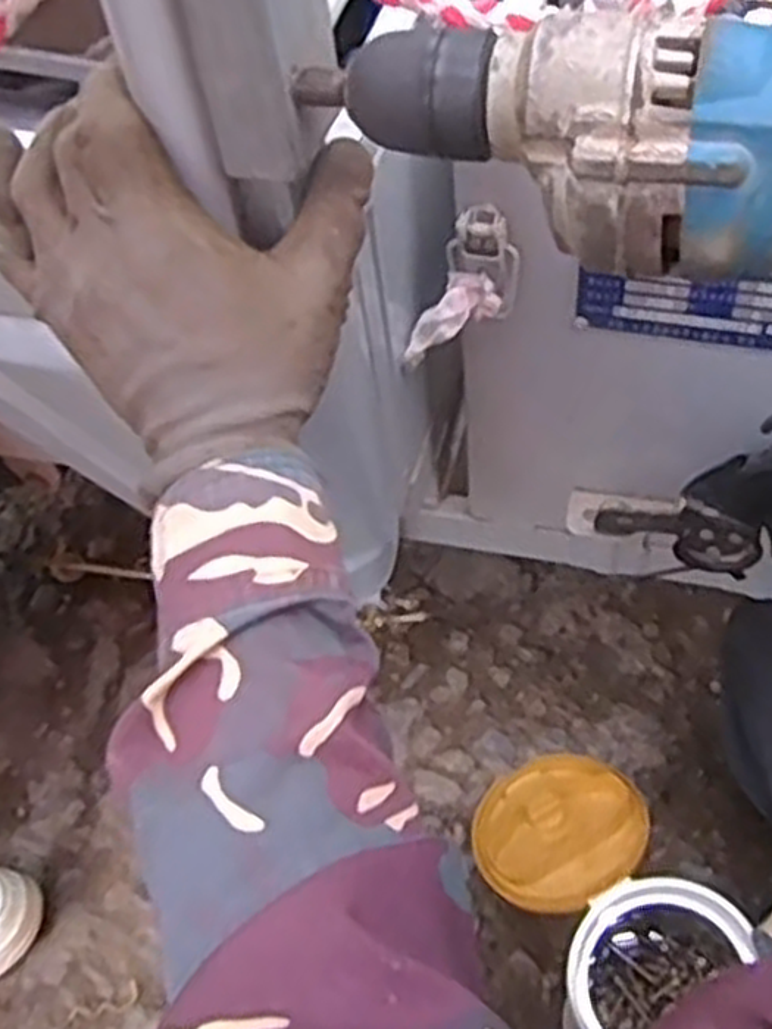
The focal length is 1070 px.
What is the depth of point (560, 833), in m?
0.766
